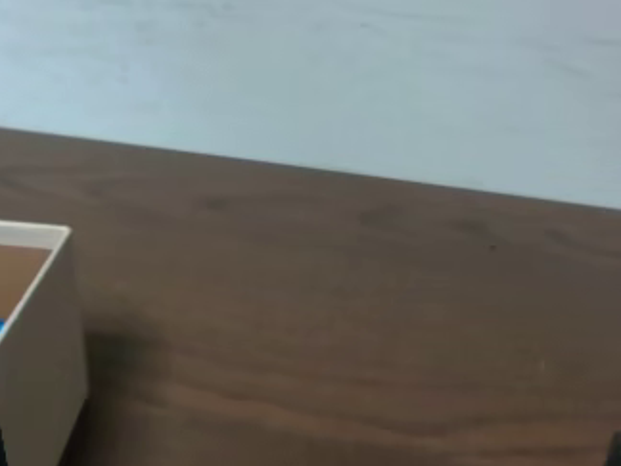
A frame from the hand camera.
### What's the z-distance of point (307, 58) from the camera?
55.0 centimeters.

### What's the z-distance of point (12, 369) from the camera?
22.5 centimeters.

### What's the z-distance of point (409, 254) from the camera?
49.3 centimeters.

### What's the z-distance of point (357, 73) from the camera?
55.3 centimeters.

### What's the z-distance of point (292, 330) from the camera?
39.6 centimeters.

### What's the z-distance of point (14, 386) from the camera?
22.8 centimeters.

